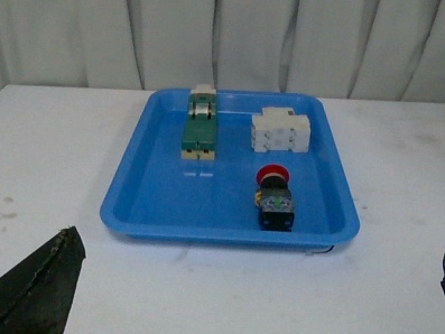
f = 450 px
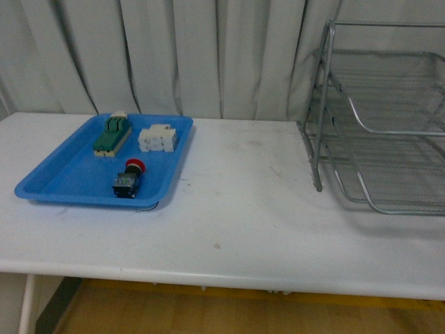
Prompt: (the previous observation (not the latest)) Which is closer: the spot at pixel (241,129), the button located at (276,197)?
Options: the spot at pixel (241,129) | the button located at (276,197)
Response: the button located at (276,197)

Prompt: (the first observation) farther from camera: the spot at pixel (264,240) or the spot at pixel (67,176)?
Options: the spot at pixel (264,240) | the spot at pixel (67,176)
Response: the spot at pixel (67,176)

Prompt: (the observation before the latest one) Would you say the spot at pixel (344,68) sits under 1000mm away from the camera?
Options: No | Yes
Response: Yes

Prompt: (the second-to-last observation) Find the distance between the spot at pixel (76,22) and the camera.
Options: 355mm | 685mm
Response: 685mm

